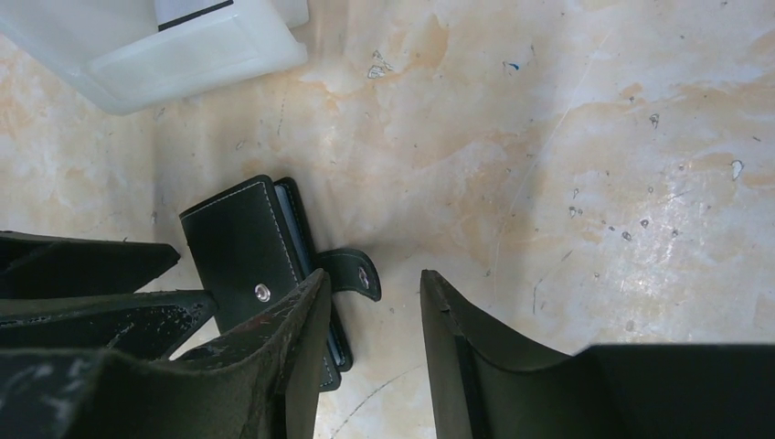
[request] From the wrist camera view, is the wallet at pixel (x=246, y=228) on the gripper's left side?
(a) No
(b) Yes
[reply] b
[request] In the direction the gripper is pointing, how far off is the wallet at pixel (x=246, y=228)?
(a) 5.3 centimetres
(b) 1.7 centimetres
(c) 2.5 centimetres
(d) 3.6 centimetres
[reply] d
